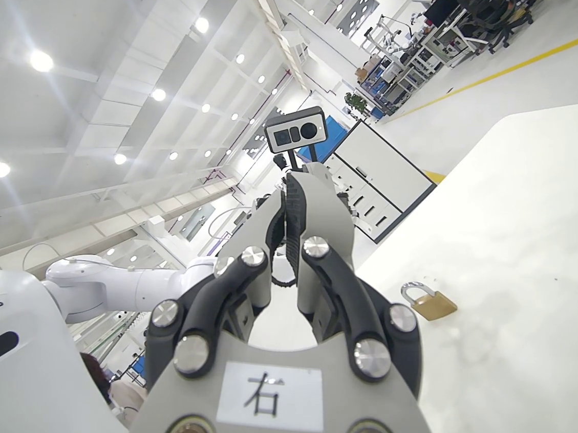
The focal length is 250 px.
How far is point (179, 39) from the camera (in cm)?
339.5
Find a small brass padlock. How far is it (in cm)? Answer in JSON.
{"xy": [432, 305], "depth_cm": 30.7}
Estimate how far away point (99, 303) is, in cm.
49.0
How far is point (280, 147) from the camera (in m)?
0.27
